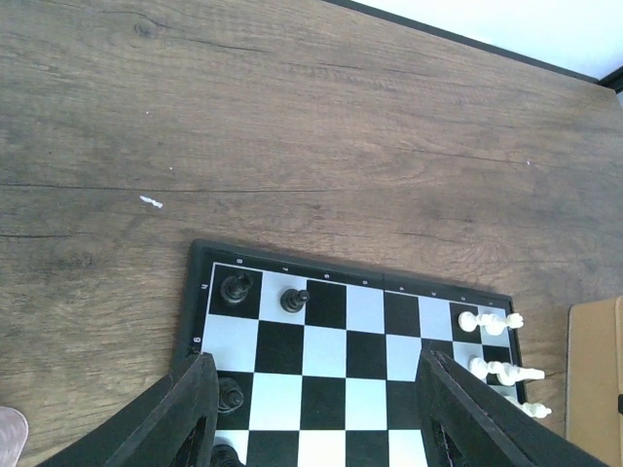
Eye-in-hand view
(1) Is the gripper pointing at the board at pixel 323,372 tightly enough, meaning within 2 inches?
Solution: no
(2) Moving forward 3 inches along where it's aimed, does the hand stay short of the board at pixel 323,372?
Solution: yes
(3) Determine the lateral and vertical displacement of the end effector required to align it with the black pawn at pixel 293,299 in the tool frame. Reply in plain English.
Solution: In the gripper's own frame, pointing the fingers straight at the black pawn at pixel 293,299 calls for a shift of 0.6 inches left and 2.6 inches down.
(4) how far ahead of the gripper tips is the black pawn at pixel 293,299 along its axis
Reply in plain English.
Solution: In the gripper's forward direction, the gap from the tips to the black pawn at pixel 293,299 measures 5.2 inches.
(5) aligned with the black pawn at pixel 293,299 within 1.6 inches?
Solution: no
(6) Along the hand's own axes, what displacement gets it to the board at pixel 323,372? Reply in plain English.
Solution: The TCP reaches the board at pixel 323,372 after a tool-frame translation of 0.2 inches right, 4.4 inches down and 4.6 inches forward.
